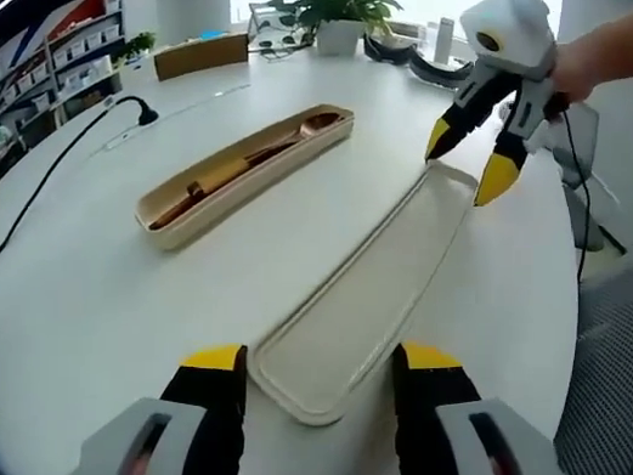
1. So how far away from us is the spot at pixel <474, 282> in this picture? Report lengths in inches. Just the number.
5.9
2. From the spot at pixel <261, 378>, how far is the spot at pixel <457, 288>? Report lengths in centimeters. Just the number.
12.9
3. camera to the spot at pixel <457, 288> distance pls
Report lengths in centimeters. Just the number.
14.7
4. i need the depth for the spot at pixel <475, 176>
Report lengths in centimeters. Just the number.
23.3
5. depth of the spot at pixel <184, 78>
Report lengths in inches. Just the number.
21.2
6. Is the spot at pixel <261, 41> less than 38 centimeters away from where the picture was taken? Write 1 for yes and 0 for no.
0
